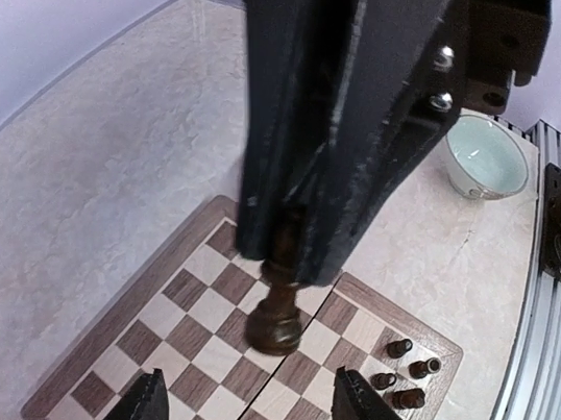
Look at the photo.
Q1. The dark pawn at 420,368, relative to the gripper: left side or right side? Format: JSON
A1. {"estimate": "right"}

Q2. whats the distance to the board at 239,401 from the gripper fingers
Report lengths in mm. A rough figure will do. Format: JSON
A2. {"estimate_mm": 198}

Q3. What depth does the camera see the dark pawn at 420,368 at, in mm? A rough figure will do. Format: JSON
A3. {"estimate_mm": 263}

